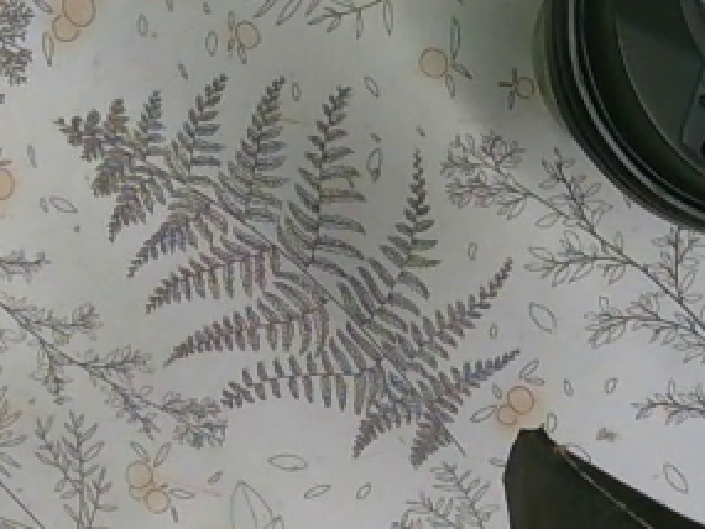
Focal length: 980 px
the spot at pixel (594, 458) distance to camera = 312 millimeters
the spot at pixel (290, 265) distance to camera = 304 millimeters
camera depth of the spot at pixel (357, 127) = 299 millimeters
